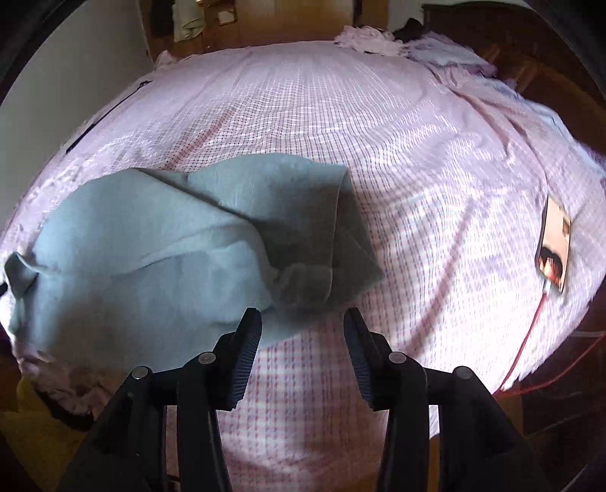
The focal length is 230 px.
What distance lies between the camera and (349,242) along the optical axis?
185 millimetres

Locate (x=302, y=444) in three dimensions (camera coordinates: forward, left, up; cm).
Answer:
(11.2, -0.1, -12.3)

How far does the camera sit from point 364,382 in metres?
0.07

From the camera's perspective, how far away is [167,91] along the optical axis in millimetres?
520

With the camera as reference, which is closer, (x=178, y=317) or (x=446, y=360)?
(x=446, y=360)

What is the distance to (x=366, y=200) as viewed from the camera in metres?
0.21

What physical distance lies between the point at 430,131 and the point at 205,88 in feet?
1.77

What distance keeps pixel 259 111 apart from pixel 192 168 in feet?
0.54

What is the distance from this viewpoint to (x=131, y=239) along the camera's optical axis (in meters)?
0.18

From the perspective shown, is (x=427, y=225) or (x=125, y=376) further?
(x=427, y=225)

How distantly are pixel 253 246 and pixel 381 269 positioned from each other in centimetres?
10.0

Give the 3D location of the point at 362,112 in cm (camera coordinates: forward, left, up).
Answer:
(31.8, -9.8, 22.6)

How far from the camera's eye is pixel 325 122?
0.985ft

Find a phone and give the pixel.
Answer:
(555, 250)

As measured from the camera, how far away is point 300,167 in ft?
0.64

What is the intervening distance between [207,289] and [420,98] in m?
0.54

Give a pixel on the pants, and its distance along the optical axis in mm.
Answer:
(152,246), 181 mm

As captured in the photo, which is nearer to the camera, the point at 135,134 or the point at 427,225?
the point at 427,225

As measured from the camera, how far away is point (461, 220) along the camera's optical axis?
0.20 meters
